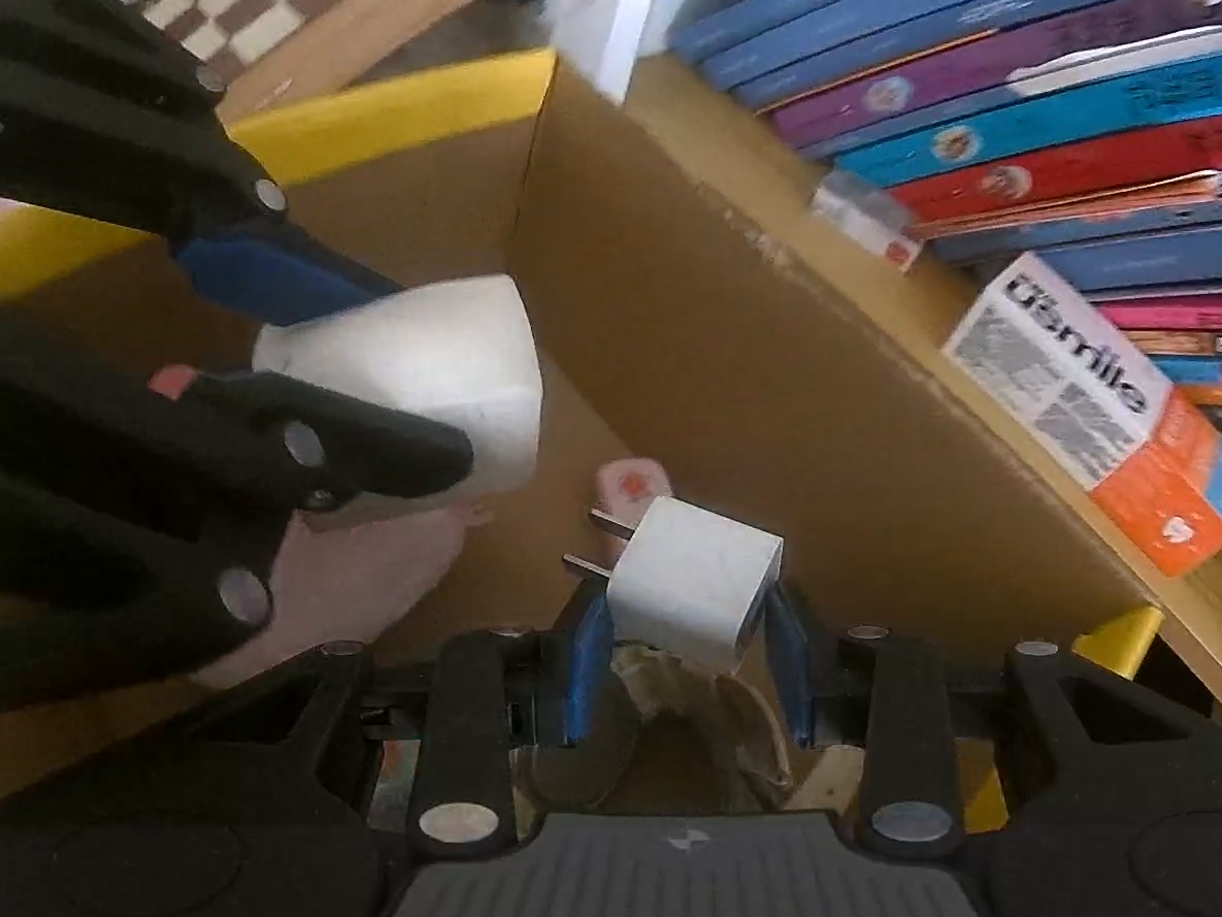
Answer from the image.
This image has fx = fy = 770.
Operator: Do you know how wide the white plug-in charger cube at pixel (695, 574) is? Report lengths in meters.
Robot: 0.028 m
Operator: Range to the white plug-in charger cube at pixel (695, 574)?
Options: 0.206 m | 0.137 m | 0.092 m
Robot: 0.137 m
